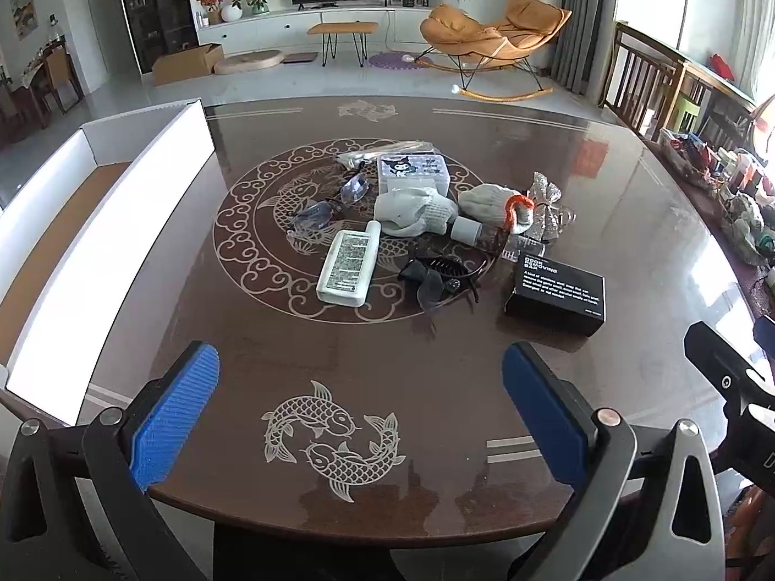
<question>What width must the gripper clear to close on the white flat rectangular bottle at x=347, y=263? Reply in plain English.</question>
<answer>Around 5.3 centimetres across.</answer>
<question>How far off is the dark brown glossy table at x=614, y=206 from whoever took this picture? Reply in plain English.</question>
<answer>About 45.6 centimetres from the camera.</answer>
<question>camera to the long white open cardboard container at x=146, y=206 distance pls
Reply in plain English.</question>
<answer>38.8 centimetres.</answer>
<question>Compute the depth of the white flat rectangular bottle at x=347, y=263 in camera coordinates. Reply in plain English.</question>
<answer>Roughly 35.6 centimetres.</answer>
